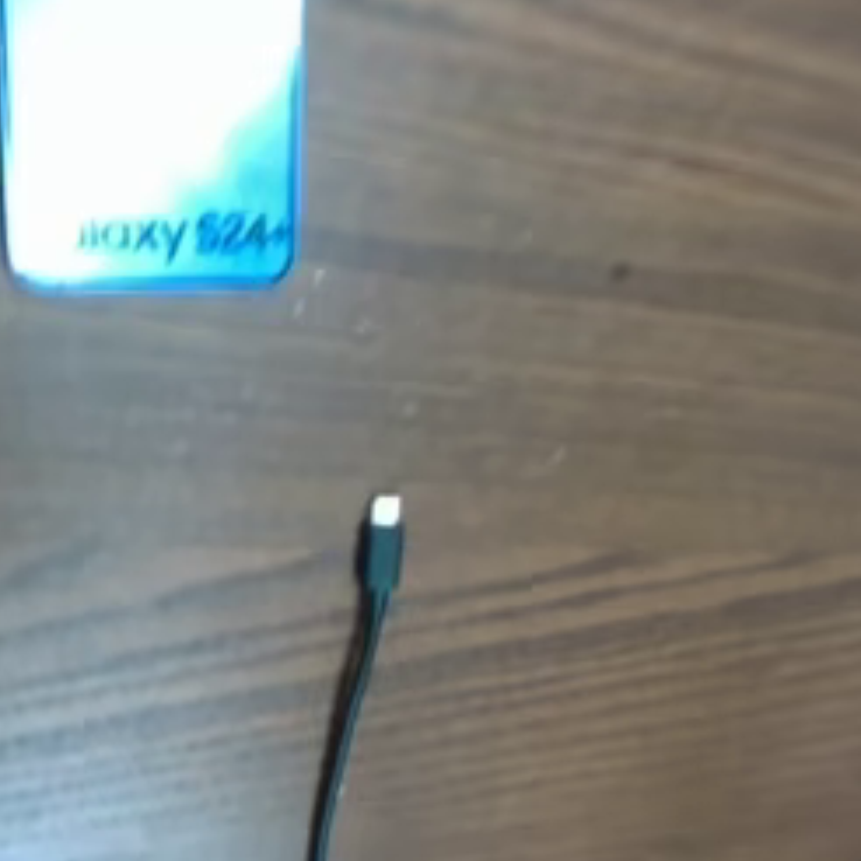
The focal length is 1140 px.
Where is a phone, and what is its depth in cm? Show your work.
Location: (148, 19)
Edge pixels: (1, 112), (299, 112)
Apparent size = 299 - 1 = 298 px
True size: about 7.4 cm
Depth = focal length * true size / apparent size = 1140 * 7.4 / 298 = 28.3 cm
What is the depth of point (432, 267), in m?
0.326
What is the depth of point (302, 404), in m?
0.325
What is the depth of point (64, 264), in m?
0.285
